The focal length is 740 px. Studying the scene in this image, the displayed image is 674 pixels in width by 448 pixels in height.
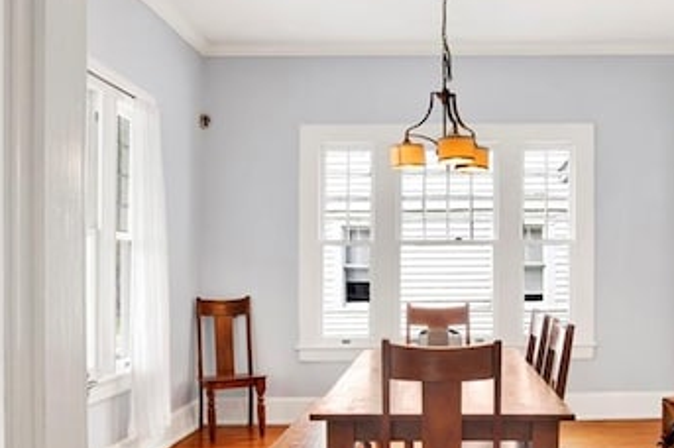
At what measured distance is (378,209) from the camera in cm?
563

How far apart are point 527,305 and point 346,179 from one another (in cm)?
167

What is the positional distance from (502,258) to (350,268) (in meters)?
1.15

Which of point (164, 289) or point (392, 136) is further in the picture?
point (392, 136)

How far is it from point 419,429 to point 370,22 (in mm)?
3355

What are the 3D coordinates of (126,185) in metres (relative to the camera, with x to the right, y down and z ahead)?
(-1.23, -0.22, 4.65)

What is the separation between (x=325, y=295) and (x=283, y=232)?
0.57 m

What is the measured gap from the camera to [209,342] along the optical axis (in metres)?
5.63

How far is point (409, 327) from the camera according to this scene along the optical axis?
15.2 feet

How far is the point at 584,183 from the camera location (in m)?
5.40

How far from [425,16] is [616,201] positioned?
1.98 meters

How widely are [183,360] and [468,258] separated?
85.6 inches

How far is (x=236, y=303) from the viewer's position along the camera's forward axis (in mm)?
5540

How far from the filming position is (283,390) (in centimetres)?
566

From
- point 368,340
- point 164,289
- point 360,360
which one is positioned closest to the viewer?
point 360,360

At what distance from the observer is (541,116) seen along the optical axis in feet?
18.0

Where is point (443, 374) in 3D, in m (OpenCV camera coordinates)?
(0.33, 0.47, 2.27)

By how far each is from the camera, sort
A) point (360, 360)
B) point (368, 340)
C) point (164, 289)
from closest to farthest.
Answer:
point (360, 360) < point (164, 289) < point (368, 340)

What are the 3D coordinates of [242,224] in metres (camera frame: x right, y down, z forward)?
(-0.69, 0.01, 5.77)

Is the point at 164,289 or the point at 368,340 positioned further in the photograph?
the point at 368,340

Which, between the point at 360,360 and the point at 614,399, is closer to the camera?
the point at 360,360

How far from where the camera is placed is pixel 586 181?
17.7 feet

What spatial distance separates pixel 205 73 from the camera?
5.84m
